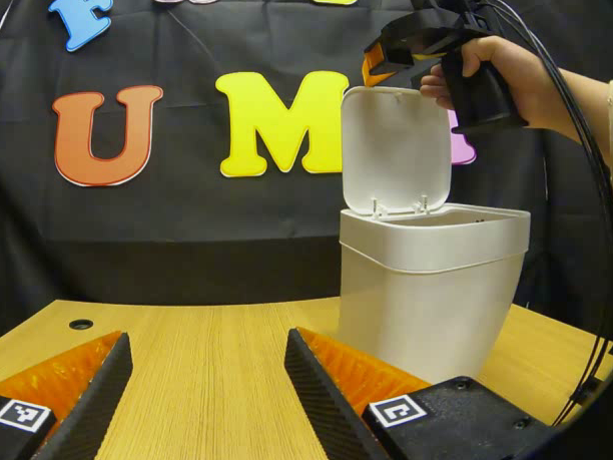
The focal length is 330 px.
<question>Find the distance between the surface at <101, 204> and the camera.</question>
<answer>60.9 centimetres</answer>
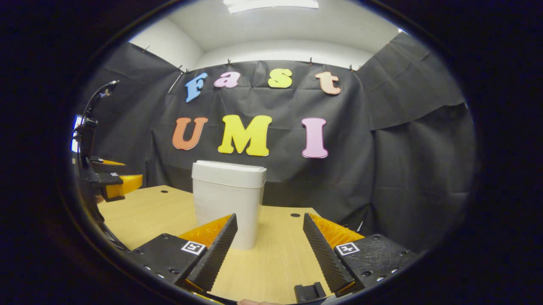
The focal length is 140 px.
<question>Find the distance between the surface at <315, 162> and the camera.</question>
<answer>81.3 centimetres</answer>
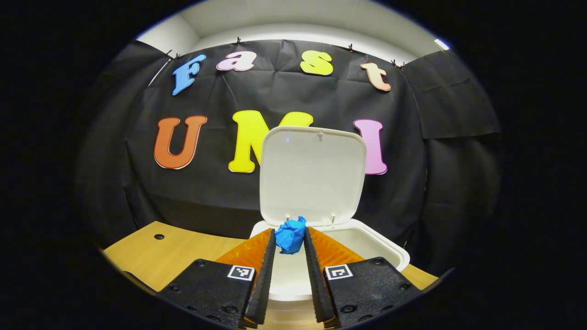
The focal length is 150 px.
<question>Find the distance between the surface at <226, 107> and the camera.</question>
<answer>54.9 centimetres</answer>
